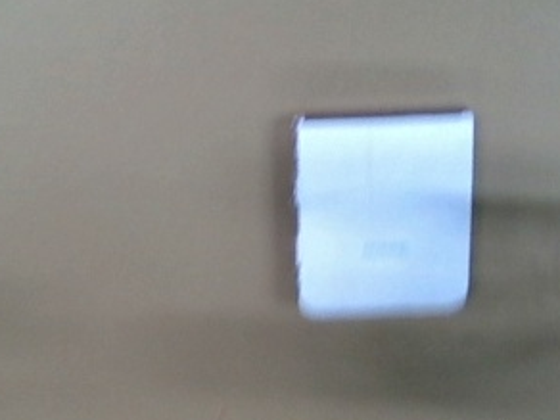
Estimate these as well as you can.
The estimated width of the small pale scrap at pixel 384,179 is 7.3cm.
